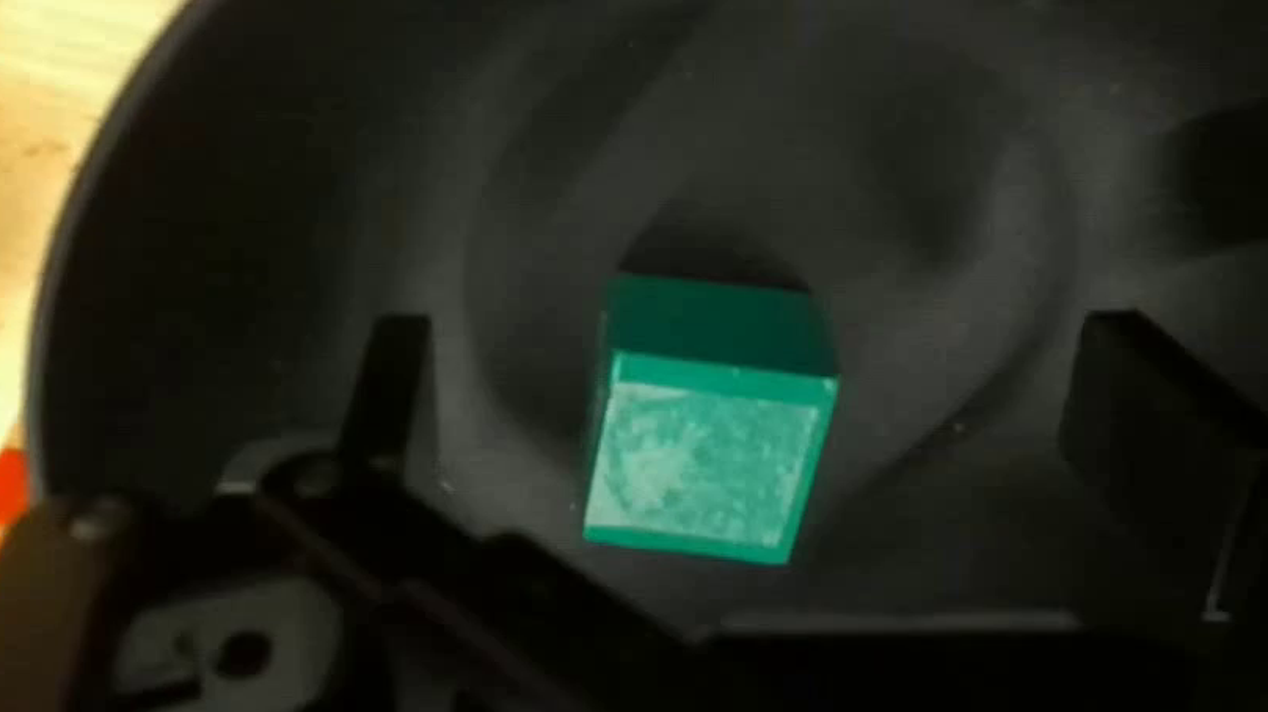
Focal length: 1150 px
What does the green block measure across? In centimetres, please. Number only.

3.2

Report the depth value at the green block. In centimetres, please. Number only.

15.5

